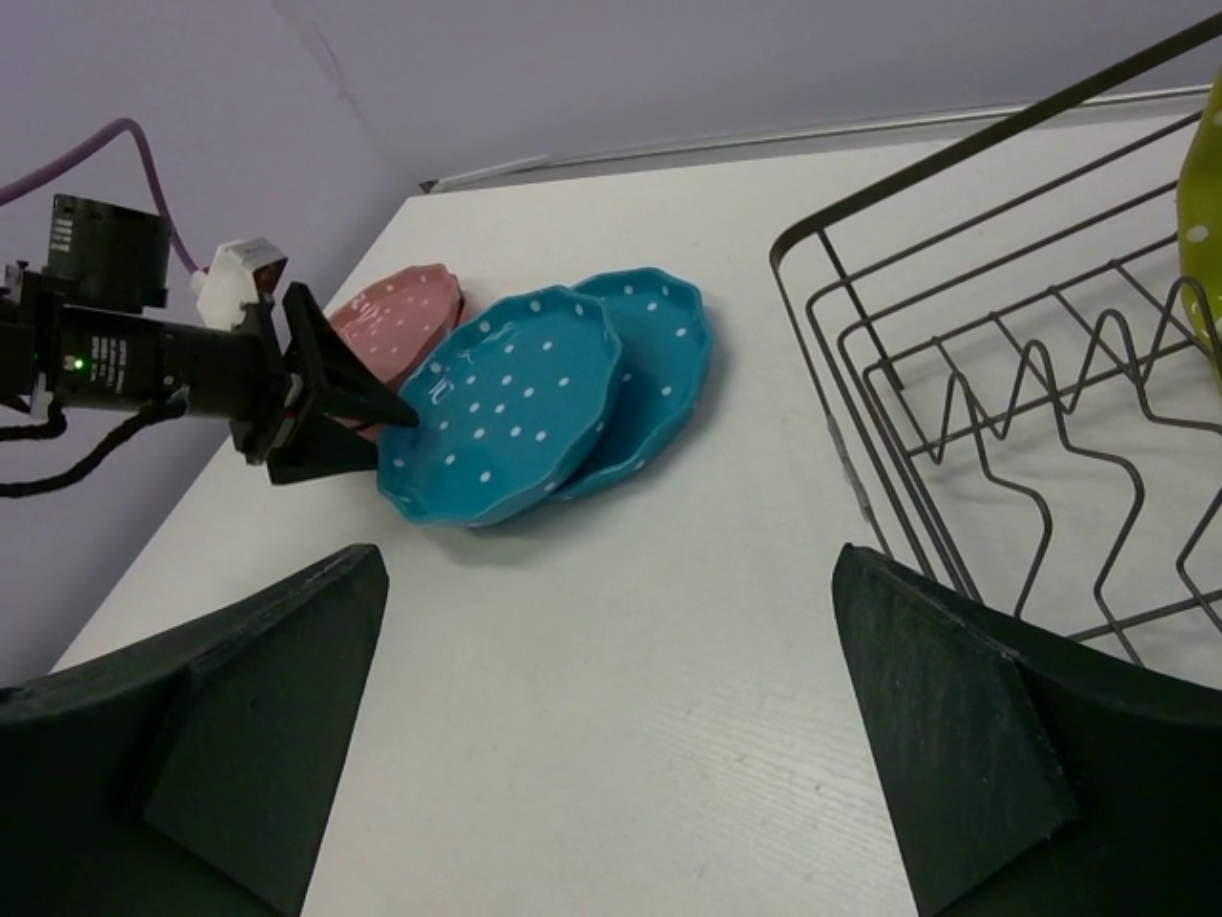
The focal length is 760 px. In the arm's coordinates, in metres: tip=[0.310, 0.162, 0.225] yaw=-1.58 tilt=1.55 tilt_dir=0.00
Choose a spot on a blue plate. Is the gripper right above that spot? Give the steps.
Blue plate: pixel (510, 400)
Going straight down, the gripper lands at: (864, 823)
Gap right in the picture ~ -0.175 m
Gap up in the picture ~ 0.284 m
Picture right, in the arm's axes = (cos(yaw), sin(yaw)) = (cos(-1.58), sin(-1.58)) = (-0.009, -1.000)
Picture up, in the arm's axes = (-sin(yaw), cos(yaw)) = (1.000, -0.009)
Move = gap right * picture right + gap up * picture up = -0.175 * (-0.009, -1.000) + 0.284 * (1.000, -0.009) = (0.286, 0.172) m
Goal = tip + move = (0.310, 0.162) + (0.286, 0.172) = (0.596, 0.334) m
Length of the move = sqrt(0.286**2 + 0.172**2) = 0.334 m
Lined up (within 0.02 m)? 0.334 >= 0.02, so no
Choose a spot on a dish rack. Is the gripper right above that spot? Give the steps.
Dish rack: pixel (1007, 363)
Going straight down, the gripper lands at: (864, 823)
Gap right in the picture ~ 0.119 m
Gap up in the picture ~ 0.209 m
Picture right, in the arm's axes = (cos(yaw), sin(yaw)) = (cos(-1.58), sin(-1.58)) = (-0.009, -1.000)
Picture up, in the arm's axes = (-sin(yaw), cos(yaw)) = (1.000, -0.009)
Move = gap right * picture right + gap up * picture up = 0.119 * (-0.009, -1.000) + 0.209 * (1.000, -0.009) = (0.208, -0.121) m
Goal = tip + move = (0.310, 0.162) + (0.208, -0.121) = (0.518, 0.041) m
Length of the move = sqrt(0.208**2 + (-0.121)**2) = 0.241 m
Lined up (within 0.02 m)? 0.241 >= 0.02, so no
